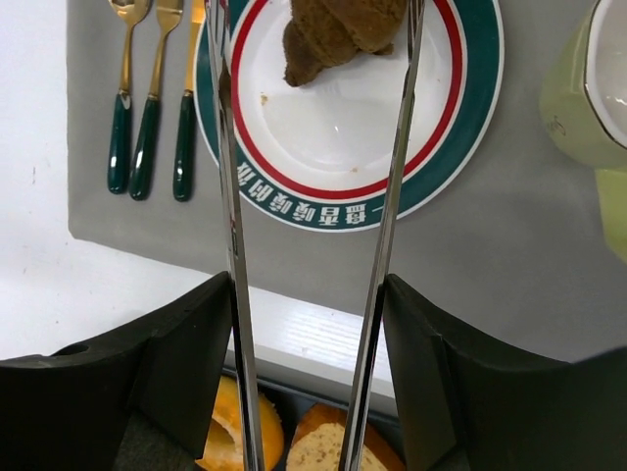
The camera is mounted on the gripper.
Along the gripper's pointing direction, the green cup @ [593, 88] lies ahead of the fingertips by 4.0 cm.
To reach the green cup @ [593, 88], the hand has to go right.
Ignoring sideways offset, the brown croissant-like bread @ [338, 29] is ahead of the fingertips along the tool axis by 15.9 cm.
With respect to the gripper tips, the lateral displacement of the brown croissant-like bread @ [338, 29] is 1.4 cm to the right.
